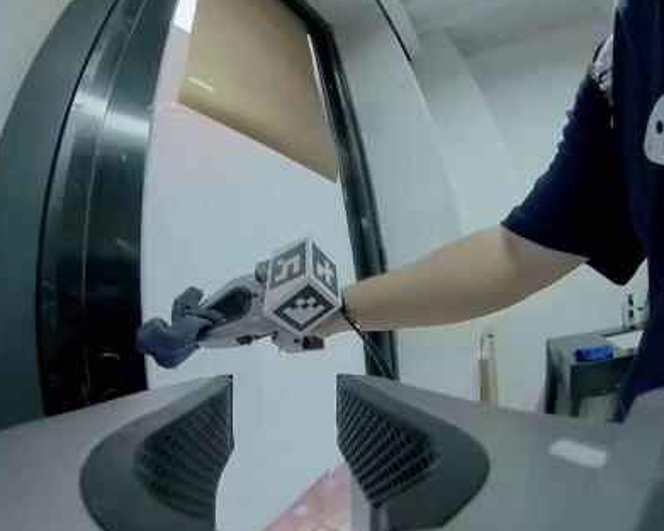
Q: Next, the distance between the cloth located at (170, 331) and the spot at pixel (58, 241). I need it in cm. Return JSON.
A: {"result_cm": 15.8}
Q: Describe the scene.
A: A person in a dark short-sleeved shirt reaches in from the right, with a handheld gripper device and a marker cube at the end of their arm. The gripper holds a dark blue-grey cloth in front of a tall, dark-framed glass panel. Two dark gripper jaws with a mesh texture are in the foreground, and a table stands in the background on the right.
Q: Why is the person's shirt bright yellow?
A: It isn't; the shirt is dark navy.
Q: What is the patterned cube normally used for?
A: Its printed markers let a camera track its position and orientation.
